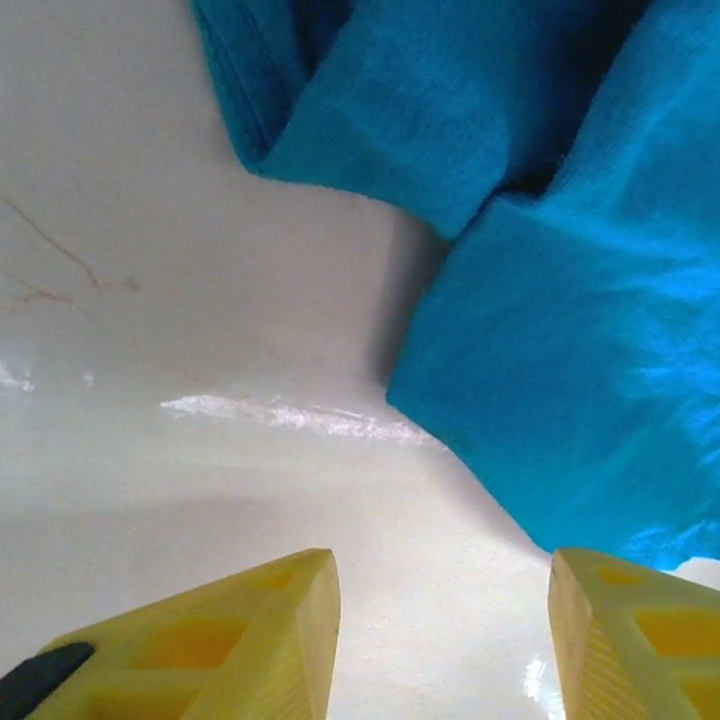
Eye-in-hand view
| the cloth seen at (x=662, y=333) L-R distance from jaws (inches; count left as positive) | -2.0 |
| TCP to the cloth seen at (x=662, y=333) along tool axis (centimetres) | 5.6 |
